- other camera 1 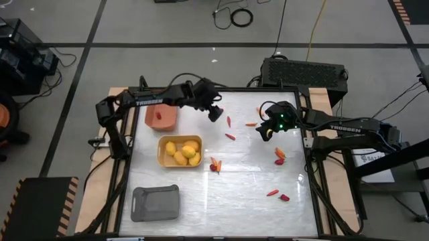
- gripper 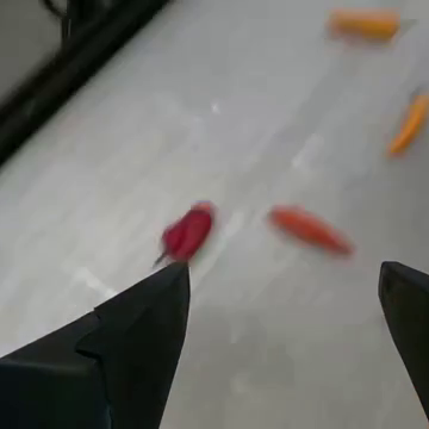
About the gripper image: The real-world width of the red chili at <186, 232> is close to 0.9 inches.
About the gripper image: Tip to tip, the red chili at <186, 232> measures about 1.8 inches.
